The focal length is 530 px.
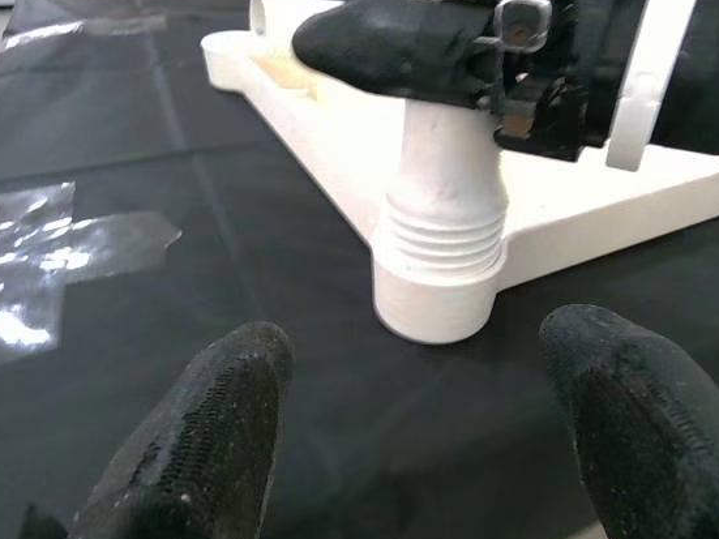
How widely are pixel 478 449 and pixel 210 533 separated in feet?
0.557

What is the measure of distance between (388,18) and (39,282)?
0.229m

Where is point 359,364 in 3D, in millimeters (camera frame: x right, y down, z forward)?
(0, 44, 243)

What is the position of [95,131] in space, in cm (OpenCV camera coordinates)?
(-21.0, -11.0, 43.6)

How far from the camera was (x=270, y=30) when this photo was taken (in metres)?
0.465

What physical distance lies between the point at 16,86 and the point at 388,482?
51.5 cm

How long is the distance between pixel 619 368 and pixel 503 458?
6.15 inches

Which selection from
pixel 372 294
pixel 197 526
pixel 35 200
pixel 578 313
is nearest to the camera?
pixel 197 526

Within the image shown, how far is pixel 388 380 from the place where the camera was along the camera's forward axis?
237mm

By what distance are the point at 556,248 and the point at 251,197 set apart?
7.72 inches

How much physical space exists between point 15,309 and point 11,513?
11.5 cm

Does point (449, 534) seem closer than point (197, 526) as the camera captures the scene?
No

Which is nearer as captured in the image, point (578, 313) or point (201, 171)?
point (578, 313)

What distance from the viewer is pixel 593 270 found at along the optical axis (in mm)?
298

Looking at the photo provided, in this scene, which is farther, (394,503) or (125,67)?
(125,67)

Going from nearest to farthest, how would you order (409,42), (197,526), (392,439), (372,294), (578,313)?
(197,526), (578,313), (409,42), (392,439), (372,294)

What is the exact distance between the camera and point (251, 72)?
449 millimetres

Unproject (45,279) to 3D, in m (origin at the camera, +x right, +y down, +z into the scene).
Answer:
(-0.165, 0.006, 0.288)

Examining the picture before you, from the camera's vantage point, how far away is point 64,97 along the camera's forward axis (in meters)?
0.492

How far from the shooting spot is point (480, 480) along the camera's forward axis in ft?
0.703

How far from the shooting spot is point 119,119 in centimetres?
45.6

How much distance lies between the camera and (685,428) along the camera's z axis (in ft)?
0.199

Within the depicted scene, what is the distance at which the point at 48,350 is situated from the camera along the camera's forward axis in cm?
24.9
